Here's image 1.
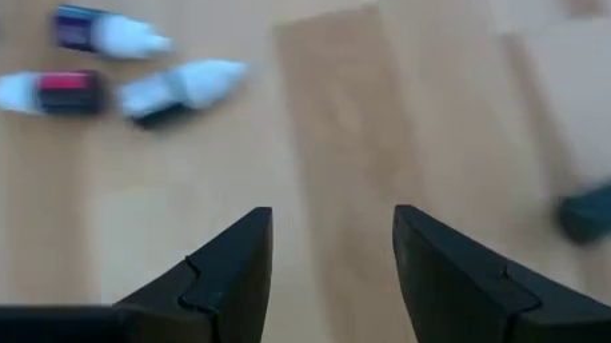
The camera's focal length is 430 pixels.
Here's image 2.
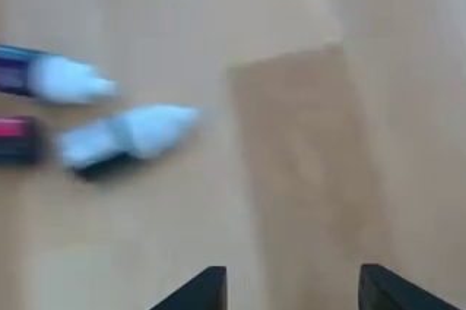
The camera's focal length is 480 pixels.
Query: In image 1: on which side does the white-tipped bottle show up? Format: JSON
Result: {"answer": "left"}
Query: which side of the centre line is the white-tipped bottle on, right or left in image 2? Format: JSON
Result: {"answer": "left"}
